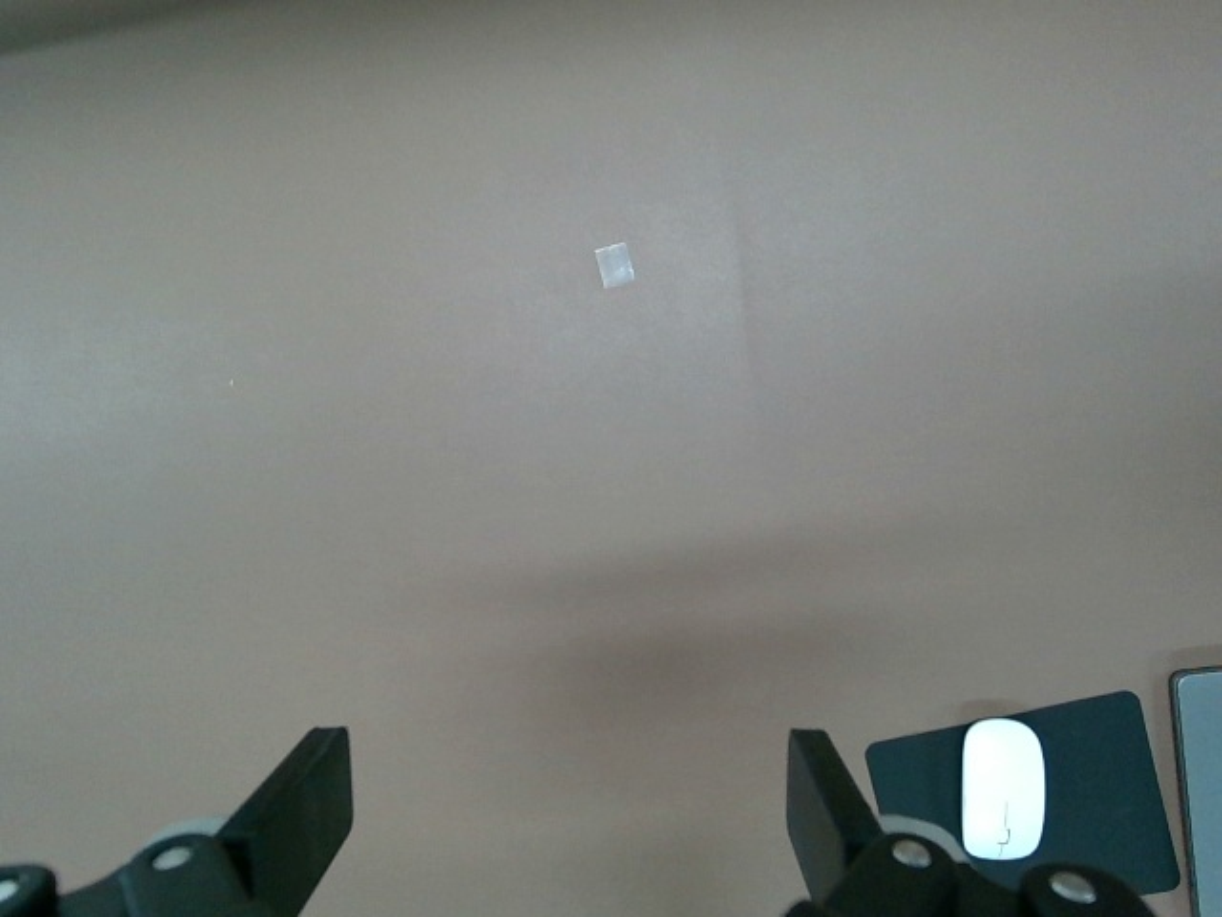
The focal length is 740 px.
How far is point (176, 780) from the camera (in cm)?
64.9
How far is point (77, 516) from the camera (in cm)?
63.0
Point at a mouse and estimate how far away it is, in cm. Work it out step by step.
Location: (1007, 788)
Edges: (1003, 719), (1003, 858)
Size in the image = 858 - 719 = 139 px
Real size ≈ 10.5 cm
Distance = focal length * real size / size in the image = 740 * 10.5 / 139 = 55.9 cm
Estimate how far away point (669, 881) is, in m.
0.608
